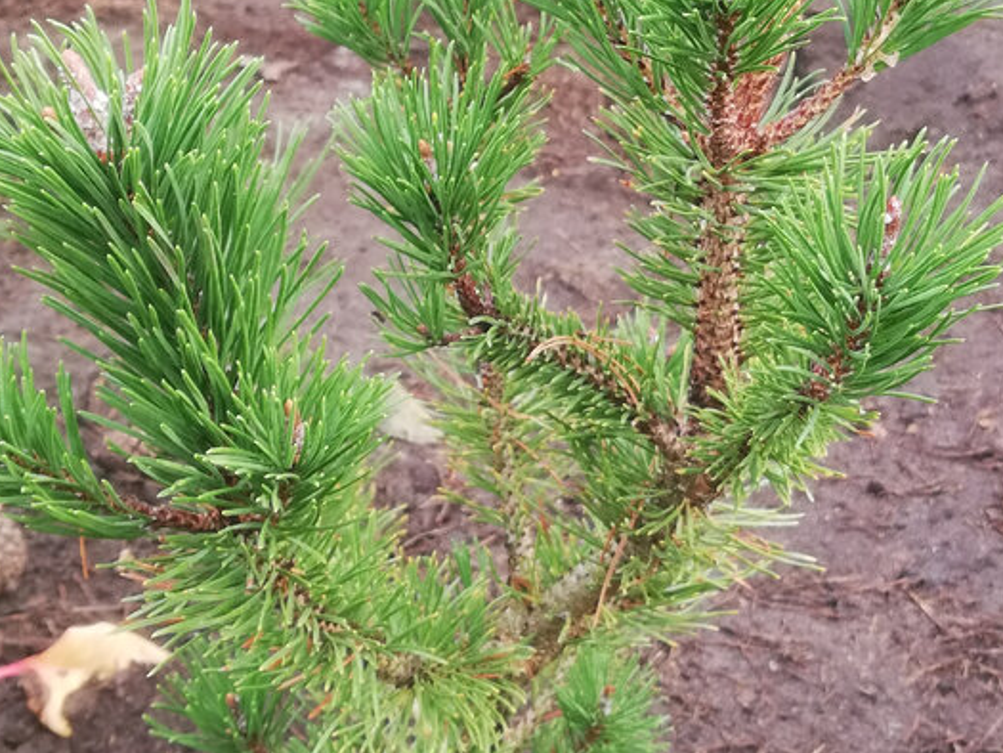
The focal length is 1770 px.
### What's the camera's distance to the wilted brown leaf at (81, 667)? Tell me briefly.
Looks like 0.616 metres.

